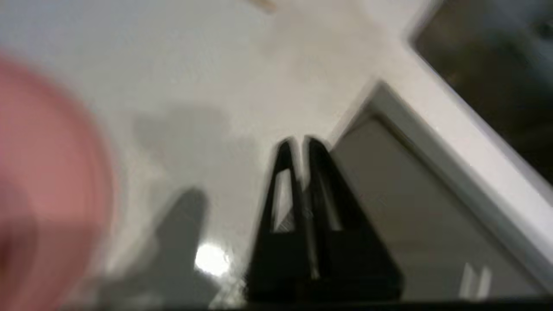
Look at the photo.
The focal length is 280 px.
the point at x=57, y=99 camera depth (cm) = 21.2
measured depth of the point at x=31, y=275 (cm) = 17.7
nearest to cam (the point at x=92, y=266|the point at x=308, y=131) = point at x=92, y=266
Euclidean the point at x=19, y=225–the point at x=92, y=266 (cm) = 5.4
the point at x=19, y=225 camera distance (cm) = 18.3
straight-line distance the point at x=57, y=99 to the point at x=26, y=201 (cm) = 7.8
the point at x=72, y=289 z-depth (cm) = 18.1
